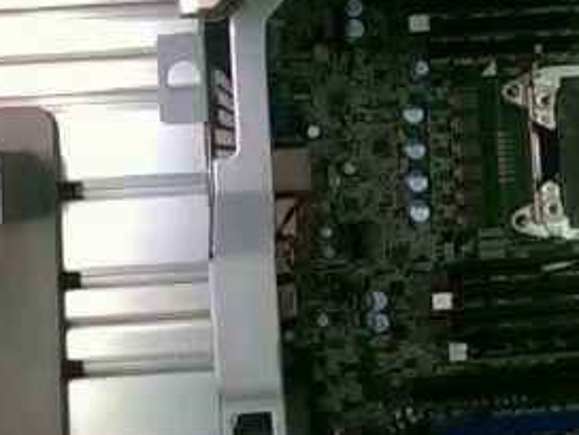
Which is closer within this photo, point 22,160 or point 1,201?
point 1,201

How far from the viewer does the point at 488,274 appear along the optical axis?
364 millimetres

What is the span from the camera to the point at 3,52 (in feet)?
1.251

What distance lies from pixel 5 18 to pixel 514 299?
0.848 ft

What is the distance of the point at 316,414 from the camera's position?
370mm

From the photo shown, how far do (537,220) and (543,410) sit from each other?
0.082m

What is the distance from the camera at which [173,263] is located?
0.387 meters

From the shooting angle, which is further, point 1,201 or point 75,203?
point 75,203

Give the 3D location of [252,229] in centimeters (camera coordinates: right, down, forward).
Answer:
(-0.9, 0.3, 21.9)

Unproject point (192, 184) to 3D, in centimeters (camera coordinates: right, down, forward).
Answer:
(-4.3, -1.5, 38.5)

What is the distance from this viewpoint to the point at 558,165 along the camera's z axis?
360mm

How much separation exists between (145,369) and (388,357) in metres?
0.110

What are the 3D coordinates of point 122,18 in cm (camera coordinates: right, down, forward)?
(-7.6, -9.1, 37.9)

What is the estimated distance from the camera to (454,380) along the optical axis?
36.7 centimetres

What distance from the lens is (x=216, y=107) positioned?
228 millimetres

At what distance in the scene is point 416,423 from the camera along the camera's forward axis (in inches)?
14.50

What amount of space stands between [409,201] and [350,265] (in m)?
0.037

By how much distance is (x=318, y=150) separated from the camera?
36.3 centimetres

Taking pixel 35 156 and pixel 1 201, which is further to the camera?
pixel 35 156

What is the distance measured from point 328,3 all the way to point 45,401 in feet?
0.706

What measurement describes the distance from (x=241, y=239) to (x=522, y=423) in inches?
7.96
